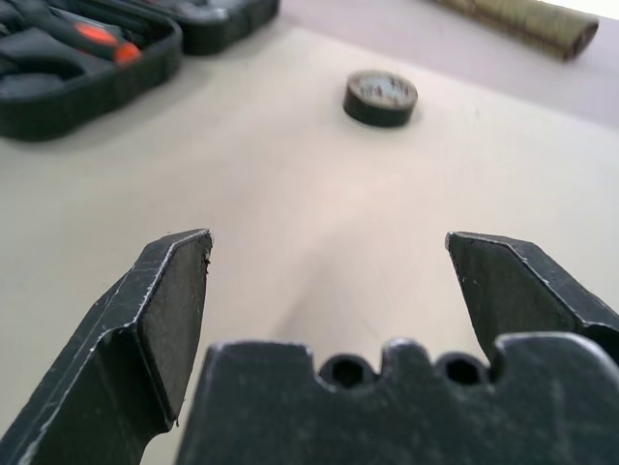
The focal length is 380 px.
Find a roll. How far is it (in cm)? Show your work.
Position in the image: (381, 96)
Opposite edges: (346, 92), (415, 105)
Apparent span = sqrt((415 - 346)^2 + (105 - 92)^2) = 70 px
Real span: about 4.9 cm
Distance = focal length * real span / apparent span = 380 * 4.9 / 70 = 26.6 cm
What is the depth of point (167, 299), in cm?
6.9
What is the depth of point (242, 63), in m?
0.299
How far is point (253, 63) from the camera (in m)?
0.301
